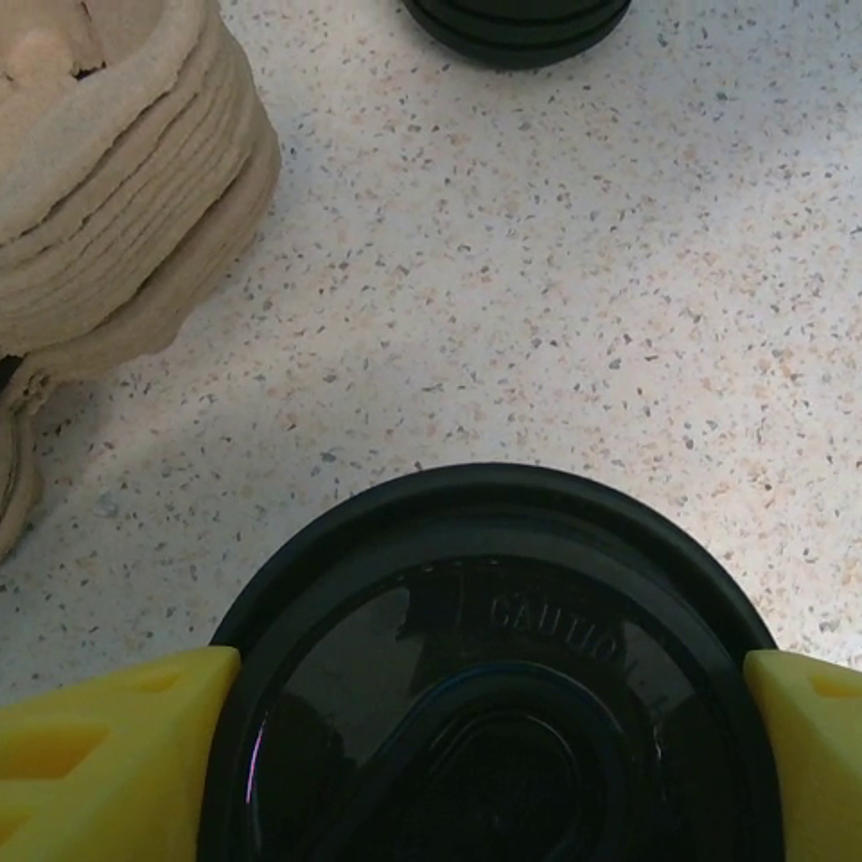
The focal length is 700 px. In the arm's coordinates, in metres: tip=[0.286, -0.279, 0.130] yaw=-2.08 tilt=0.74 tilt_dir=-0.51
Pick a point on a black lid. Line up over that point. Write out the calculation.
Black lid: at (491, 650)
Where the gripper would land: (490, 686)
Offset right in the picture ≈ 0.000 m
Offset up in the picture ≈ 0.004 m
Picture right, in the arm's axes = (cos(yaw), sin(yaw)) = (cos(-2.08), sin(-2.08)) = (-0.487, -0.873)
Picture up, in the arm's axes = (-sin(yaw), cos(yaw)) = (0.873, -0.487)
Move = offset right × picture right + offset up × picture up = 0.000 × (-0.487, -0.873) + 0.004 × (0.873, -0.487) = (0.003, -0.002) m
Goal = tip + move = (0.286, -0.279) + (0.003, -0.002) = (0.289, -0.281) m
Distance to move = √(0.003² + (-0.002)²) = 0.004 m
Already lined up (within 0.02 m)? 0.004 < 0.02, so yes
